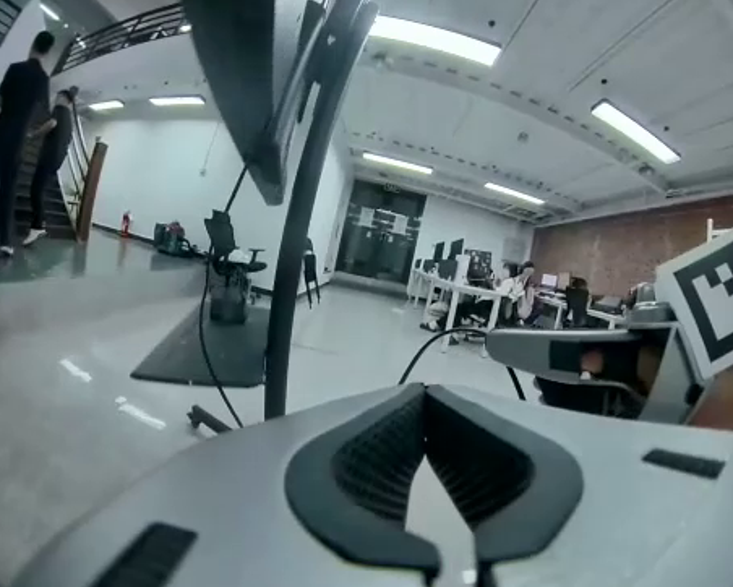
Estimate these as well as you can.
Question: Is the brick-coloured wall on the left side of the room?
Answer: No, it's on the right.

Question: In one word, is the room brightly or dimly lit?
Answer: Brightly

Question: Estimate the real-world distance between pixel (497, 257) and the stand pole seen at (295, 261). Report lengths in cm.
Answer: 537 centimeters

Question: Tell me the distance from the viewpoint to pixel (633, 231). Report lengths in cm.
Answer: 240 centimeters

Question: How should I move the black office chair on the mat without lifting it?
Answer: Roll it gently by its backrest.

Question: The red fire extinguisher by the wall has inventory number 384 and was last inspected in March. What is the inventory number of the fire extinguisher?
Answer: 384

